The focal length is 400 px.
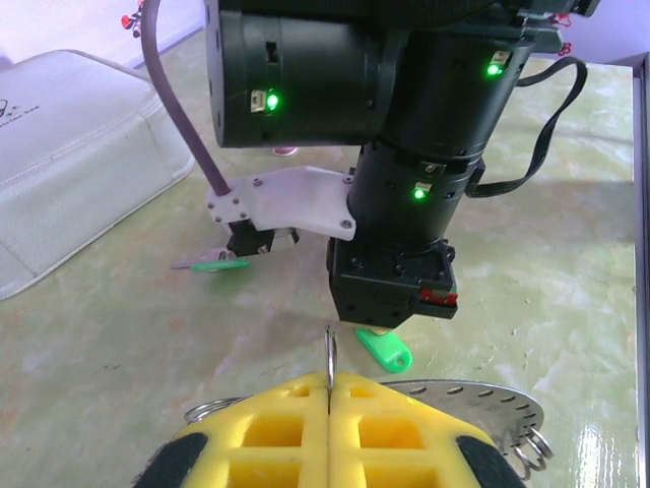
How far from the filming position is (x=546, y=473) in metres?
0.224

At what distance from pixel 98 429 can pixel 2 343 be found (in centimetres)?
12.7

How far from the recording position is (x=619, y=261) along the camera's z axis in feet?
1.040

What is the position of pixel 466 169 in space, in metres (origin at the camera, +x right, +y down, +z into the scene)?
(0.063, -0.033, 0.178)

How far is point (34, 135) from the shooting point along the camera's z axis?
34.7cm

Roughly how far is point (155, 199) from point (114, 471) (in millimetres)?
261

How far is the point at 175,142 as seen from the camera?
41.4cm

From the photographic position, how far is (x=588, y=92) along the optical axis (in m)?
0.491

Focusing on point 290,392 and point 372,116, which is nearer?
point 290,392

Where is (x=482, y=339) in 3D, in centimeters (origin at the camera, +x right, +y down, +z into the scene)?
(11.2, 6.8, 28.3)

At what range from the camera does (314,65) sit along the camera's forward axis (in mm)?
128

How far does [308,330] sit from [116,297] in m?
0.169

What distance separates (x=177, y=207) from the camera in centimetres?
40.8

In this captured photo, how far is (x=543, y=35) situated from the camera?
14.1cm

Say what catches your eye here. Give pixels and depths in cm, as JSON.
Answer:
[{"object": "green-headed key", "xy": [384, 350], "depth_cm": 27.0}]

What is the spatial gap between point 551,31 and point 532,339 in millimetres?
209

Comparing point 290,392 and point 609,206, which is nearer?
point 290,392

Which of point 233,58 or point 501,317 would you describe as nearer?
point 233,58
